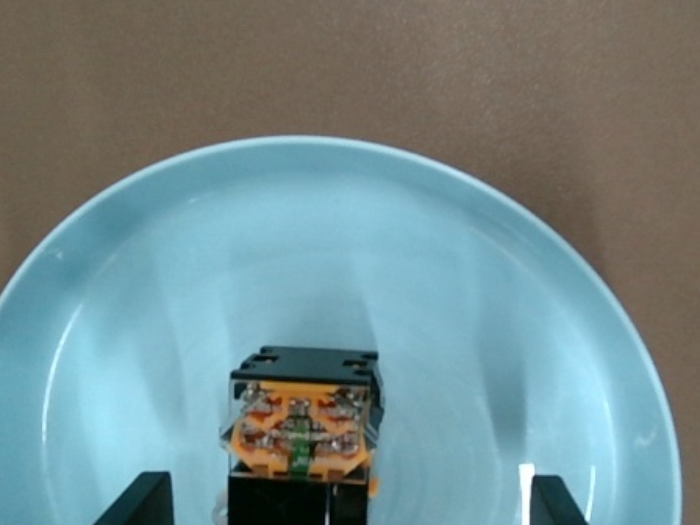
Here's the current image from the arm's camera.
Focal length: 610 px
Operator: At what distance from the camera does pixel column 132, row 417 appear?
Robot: 17.5 cm or so.
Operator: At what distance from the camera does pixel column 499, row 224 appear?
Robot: 14.7 cm or so.
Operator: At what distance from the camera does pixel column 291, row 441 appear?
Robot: 14.2 cm or so.
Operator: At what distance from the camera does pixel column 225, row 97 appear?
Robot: 16.3 cm or so.
